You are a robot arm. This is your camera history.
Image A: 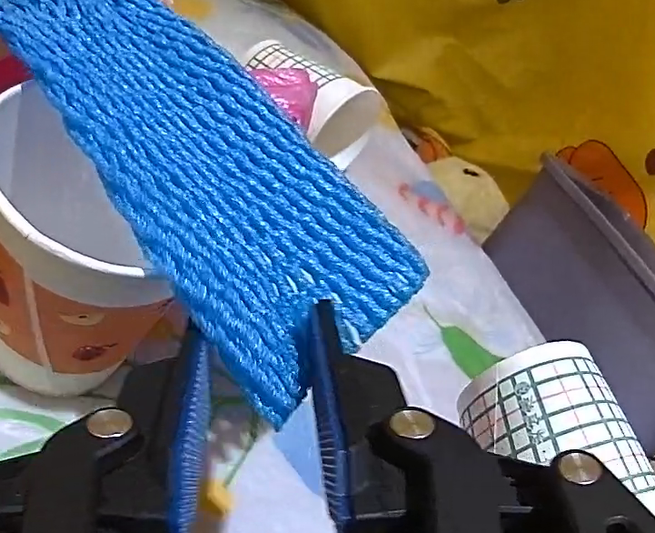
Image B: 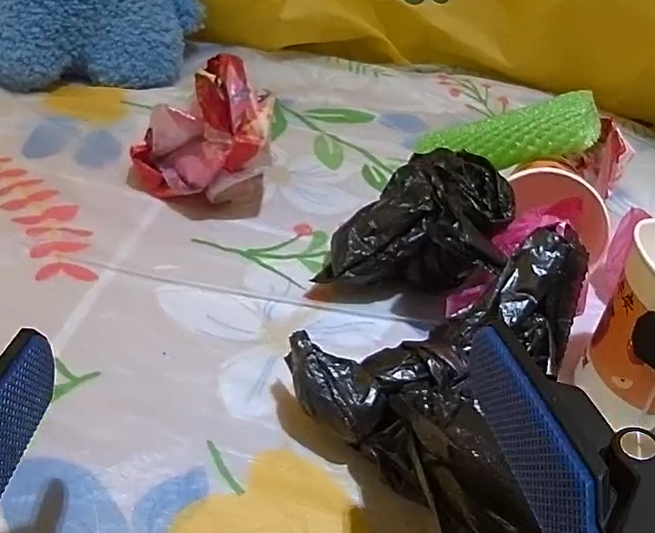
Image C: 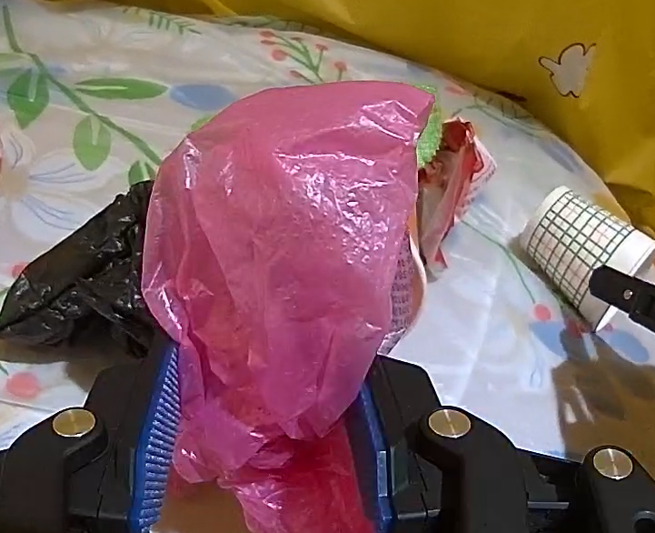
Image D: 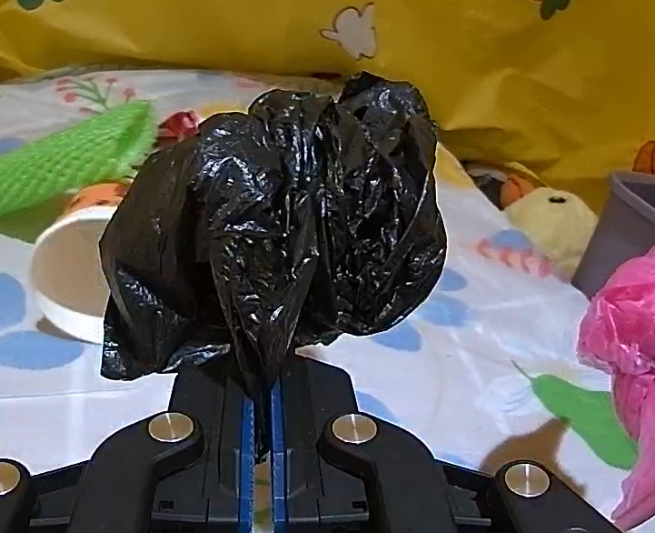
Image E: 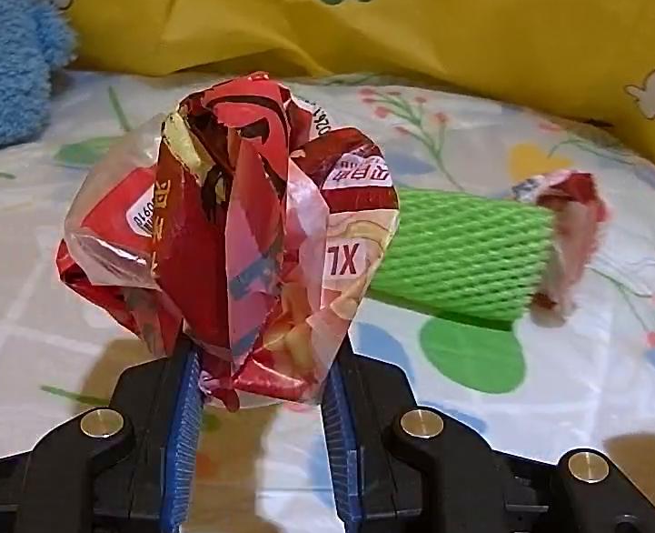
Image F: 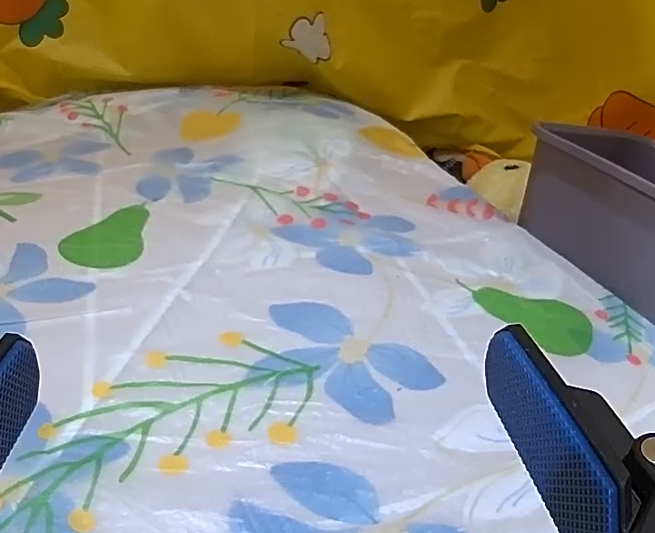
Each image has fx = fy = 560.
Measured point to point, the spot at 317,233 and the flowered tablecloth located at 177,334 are 14 centimeters apart.
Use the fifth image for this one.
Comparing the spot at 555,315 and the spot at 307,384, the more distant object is the spot at 555,315.
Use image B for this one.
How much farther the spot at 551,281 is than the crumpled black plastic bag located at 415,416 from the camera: 5 centimeters.
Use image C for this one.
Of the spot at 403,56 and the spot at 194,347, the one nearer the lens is the spot at 194,347.
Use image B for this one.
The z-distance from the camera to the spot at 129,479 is 16 centimeters.
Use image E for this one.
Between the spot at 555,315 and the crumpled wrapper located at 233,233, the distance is 27 centimeters.
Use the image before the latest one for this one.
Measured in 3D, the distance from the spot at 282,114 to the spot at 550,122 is 43 centimeters.
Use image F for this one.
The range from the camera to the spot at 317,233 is 40 centimeters.
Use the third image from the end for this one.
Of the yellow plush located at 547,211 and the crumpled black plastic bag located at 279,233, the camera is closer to the crumpled black plastic bag.
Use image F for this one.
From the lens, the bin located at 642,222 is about 34 centimeters away.
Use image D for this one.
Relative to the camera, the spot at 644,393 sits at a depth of 15 centimeters.
